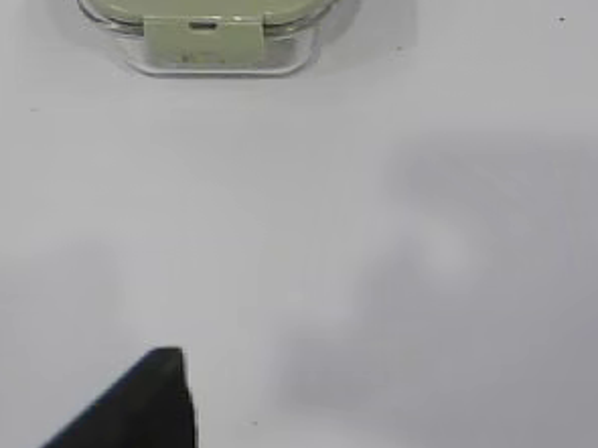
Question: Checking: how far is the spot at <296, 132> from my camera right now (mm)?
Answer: 438 mm

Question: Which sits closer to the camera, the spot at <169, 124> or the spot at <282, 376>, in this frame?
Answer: the spot at <282, 376>

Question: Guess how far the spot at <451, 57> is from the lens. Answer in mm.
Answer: 459 mm

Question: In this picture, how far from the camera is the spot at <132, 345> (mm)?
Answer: 386 mm

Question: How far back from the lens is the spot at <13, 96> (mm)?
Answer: 452 mm

